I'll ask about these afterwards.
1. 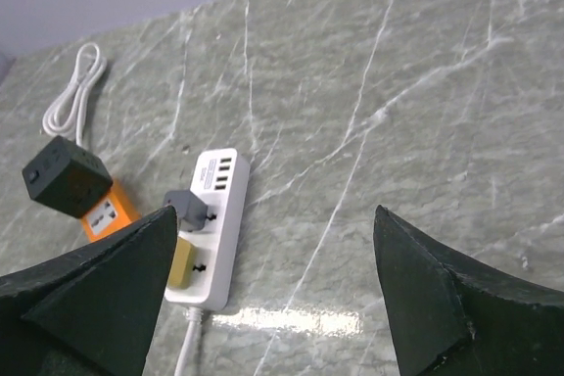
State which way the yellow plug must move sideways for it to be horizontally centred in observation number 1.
Right.

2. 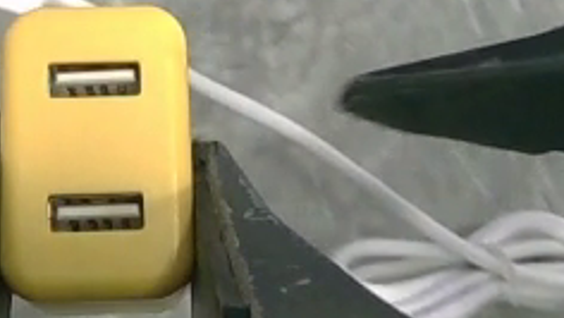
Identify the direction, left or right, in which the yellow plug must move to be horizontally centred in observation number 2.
Right.

